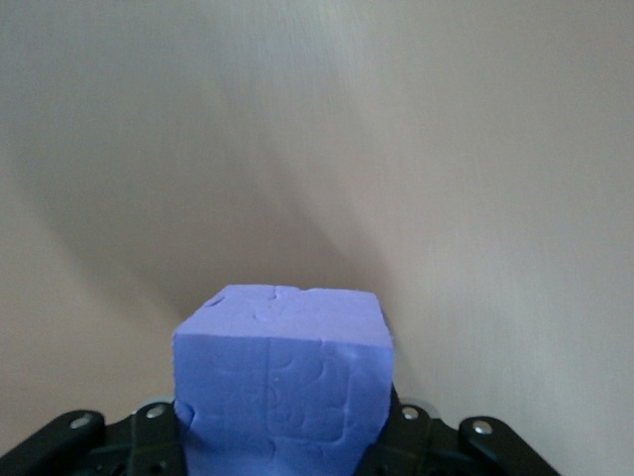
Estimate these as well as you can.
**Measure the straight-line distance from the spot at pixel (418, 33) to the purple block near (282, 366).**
About 0.142 meters.

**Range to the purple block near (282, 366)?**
About 0.100 meters.

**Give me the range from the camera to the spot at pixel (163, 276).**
About 0.184 meters.

